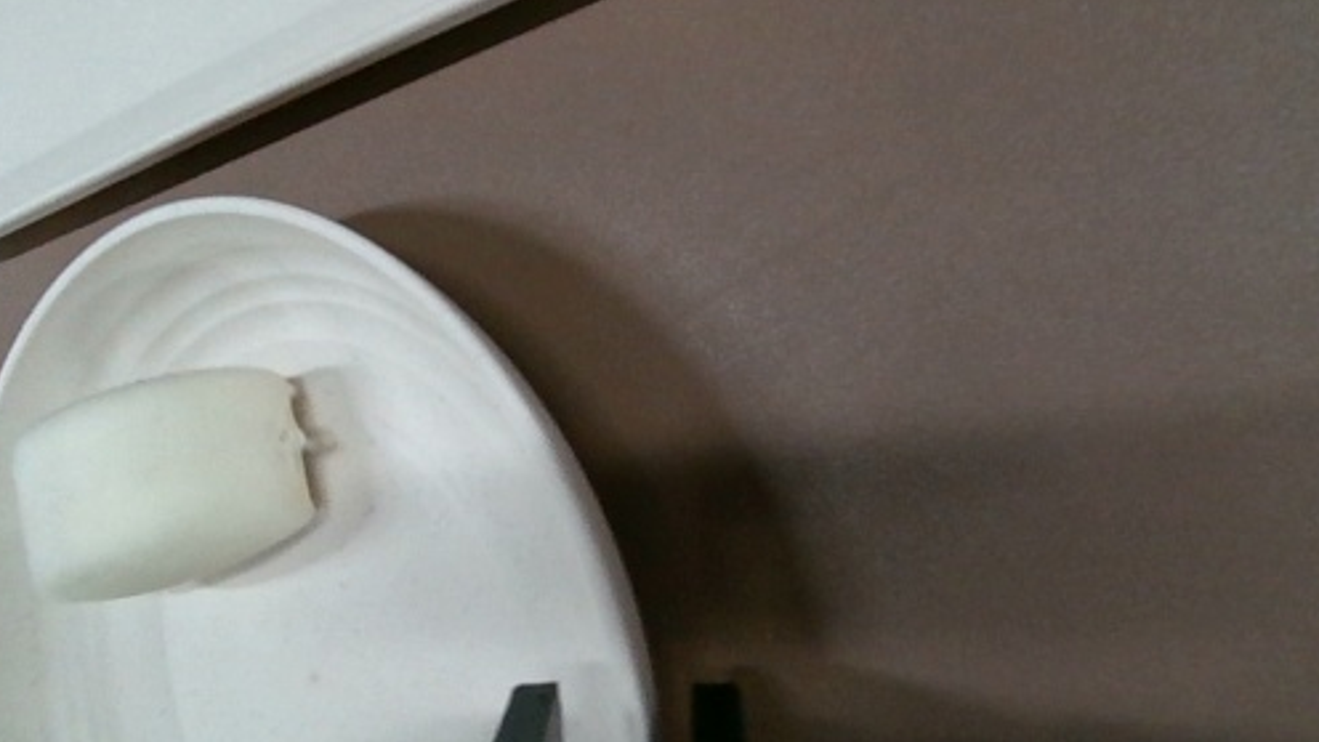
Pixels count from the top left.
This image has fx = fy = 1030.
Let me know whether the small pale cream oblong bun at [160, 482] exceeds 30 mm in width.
Yes
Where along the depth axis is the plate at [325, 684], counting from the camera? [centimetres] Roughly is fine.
20 cm
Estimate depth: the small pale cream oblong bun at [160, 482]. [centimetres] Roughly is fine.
18 cm
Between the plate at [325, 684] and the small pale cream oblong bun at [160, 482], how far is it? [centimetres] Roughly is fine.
5 cm
